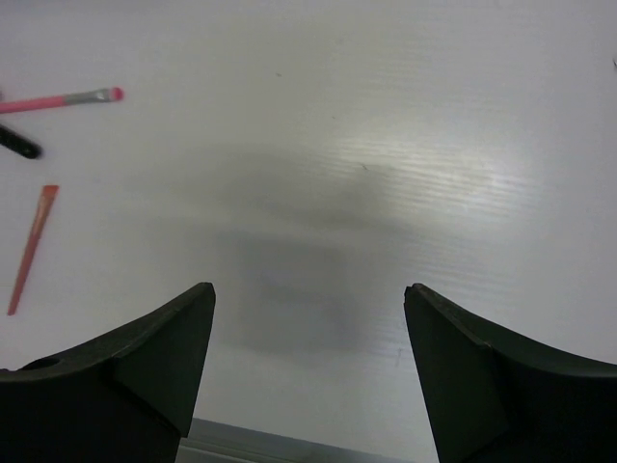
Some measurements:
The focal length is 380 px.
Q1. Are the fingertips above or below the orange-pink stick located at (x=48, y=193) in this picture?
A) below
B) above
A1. A

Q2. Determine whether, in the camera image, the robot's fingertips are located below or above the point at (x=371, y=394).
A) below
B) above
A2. B

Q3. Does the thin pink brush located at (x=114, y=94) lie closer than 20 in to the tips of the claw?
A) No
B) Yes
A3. B

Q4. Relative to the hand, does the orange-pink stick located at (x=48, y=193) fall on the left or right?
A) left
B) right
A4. A

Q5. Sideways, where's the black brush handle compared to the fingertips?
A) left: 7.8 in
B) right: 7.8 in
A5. A

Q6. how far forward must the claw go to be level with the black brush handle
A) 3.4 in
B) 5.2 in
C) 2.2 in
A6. B

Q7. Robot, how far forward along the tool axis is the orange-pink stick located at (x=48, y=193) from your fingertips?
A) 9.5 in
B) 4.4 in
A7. B

